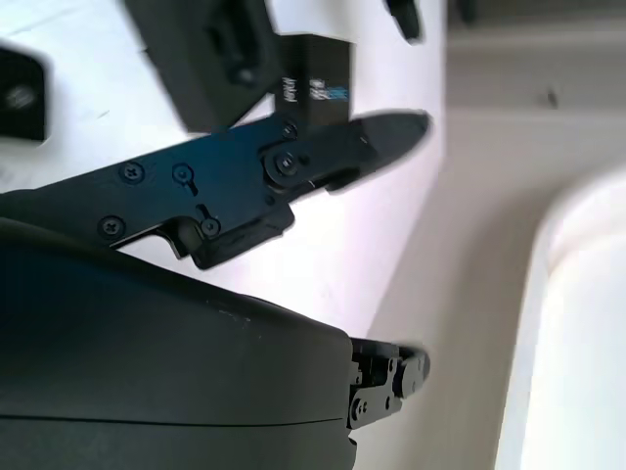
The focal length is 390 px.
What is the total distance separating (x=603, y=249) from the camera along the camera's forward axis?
705 millimetres

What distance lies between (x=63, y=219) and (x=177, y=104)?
8.13 inches

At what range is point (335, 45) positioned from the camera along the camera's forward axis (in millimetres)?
330

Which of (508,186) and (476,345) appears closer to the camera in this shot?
(476,345)

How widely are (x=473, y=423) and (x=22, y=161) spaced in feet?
1.916

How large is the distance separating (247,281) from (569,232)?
60.1cm

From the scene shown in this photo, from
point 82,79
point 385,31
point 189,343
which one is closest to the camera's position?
point 189,343

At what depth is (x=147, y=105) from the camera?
9.32 inches

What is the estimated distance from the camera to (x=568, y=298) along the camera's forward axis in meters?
0.651

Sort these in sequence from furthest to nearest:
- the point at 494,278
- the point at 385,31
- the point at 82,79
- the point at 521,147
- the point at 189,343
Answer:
1. the point at 521,147
2. the point at 494,278
3. the point at 385,31
4. the point at 82,79
5. the point at 189,343

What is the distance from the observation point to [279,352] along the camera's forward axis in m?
0.075

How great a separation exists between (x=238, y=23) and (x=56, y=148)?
5.01 inches

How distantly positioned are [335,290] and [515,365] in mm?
249

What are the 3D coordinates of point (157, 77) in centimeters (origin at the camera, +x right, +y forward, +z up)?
(-10.2, 23.8, 9.8)

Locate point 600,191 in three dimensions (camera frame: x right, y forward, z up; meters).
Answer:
(0.496, 0.677, 0.079)

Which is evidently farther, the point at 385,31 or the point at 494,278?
the point at 494,278

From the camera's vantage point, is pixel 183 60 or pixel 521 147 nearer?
pixel 183 60

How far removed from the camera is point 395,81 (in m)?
0.573

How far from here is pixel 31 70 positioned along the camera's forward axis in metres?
0.167

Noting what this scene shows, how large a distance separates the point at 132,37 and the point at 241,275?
198mm

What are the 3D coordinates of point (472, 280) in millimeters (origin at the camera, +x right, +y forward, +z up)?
(277, 699, -81)

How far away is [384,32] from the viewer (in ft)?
1.682

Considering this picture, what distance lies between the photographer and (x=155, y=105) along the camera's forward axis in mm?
241
